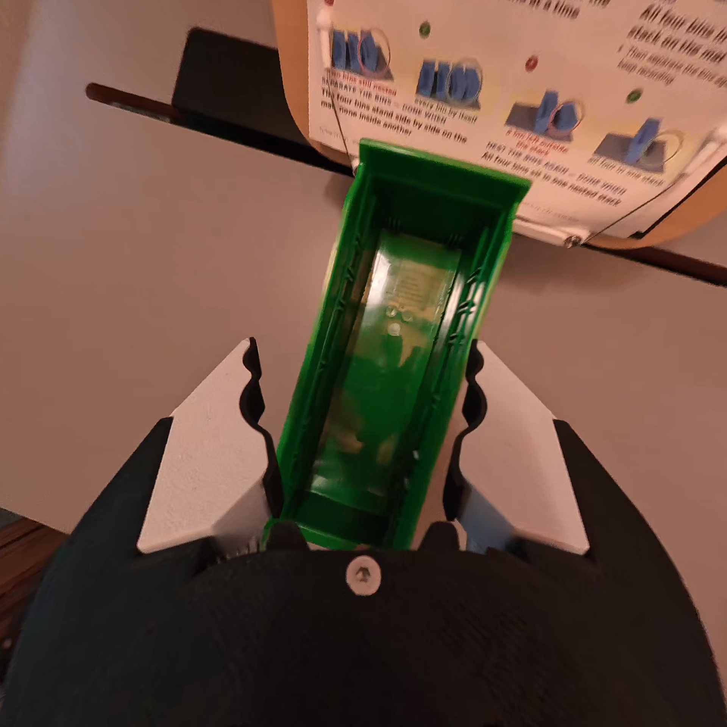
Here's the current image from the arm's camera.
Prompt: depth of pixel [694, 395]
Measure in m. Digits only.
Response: 0.349

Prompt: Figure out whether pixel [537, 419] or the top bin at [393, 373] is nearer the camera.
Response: pixel [537, 419]

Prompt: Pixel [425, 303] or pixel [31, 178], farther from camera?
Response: pixel [31, 178]

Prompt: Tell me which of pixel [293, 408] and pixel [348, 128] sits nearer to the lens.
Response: pixel [293, 408]

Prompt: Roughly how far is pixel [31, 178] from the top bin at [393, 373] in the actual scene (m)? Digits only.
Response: 0.550

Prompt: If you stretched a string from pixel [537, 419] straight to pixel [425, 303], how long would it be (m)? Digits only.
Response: 0.208

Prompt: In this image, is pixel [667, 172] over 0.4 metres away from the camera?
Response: No

